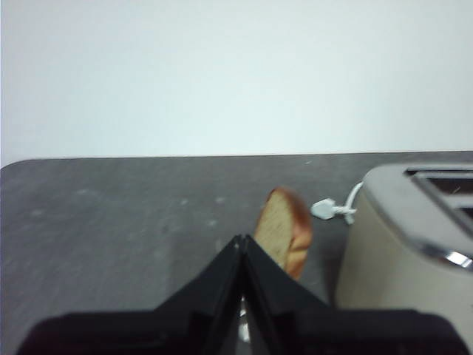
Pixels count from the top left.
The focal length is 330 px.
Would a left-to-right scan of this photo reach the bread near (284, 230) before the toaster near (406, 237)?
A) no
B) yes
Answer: B
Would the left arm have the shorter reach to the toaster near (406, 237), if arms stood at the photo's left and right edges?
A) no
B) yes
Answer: A
